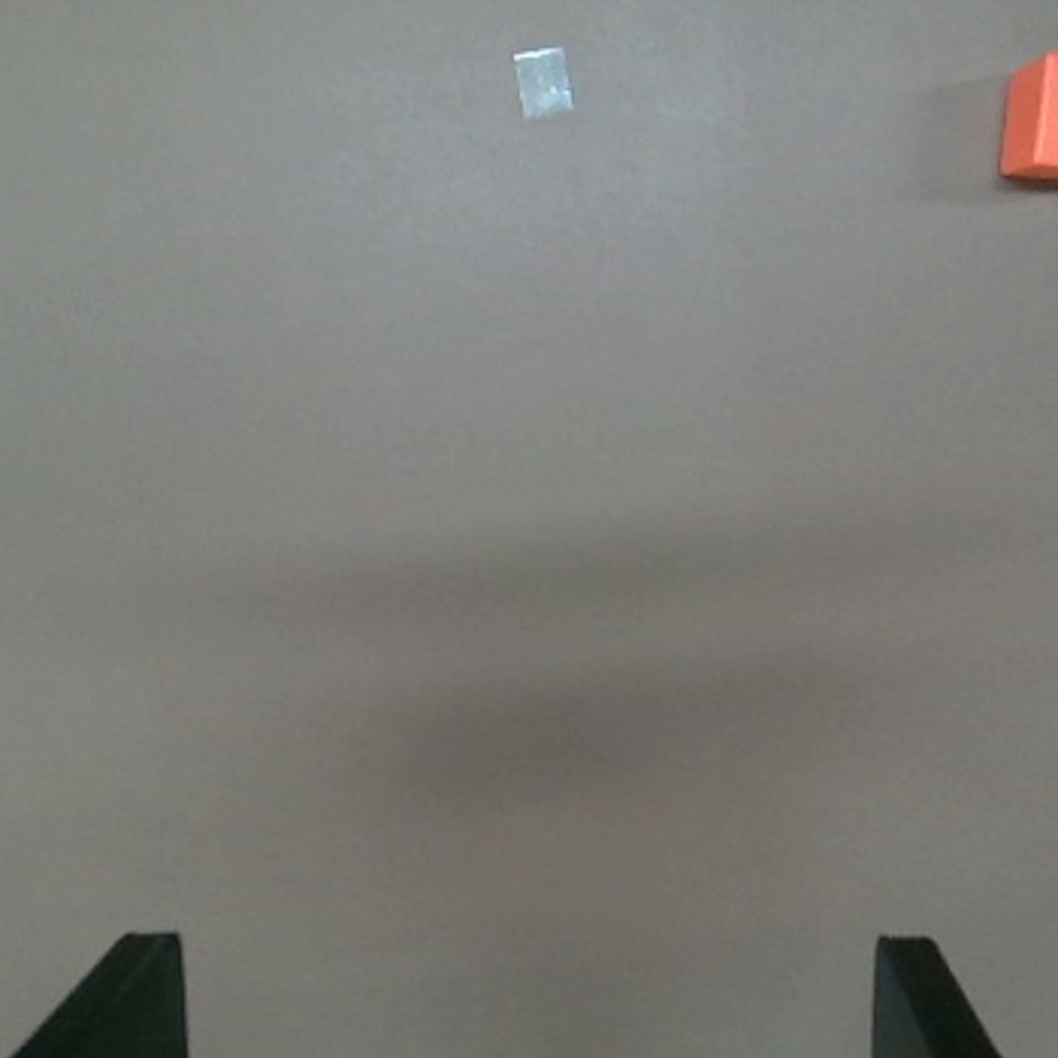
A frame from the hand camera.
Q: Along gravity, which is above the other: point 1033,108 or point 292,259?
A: point 1033,108
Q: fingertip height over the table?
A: approx. 44.1 centimetres
